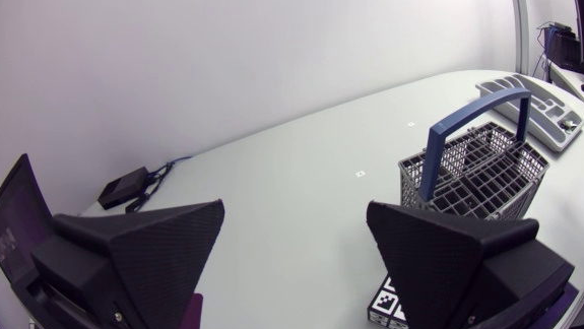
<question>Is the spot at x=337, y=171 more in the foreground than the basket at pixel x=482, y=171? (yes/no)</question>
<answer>no</answer>
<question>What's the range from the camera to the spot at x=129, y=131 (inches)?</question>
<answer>approximately 28.0 in</answer>
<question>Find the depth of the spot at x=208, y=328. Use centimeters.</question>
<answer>approximately 28.7 cm</answer>
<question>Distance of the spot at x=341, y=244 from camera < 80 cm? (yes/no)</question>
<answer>yes</answer>
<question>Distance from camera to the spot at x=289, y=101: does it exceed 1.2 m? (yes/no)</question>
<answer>no</answer>
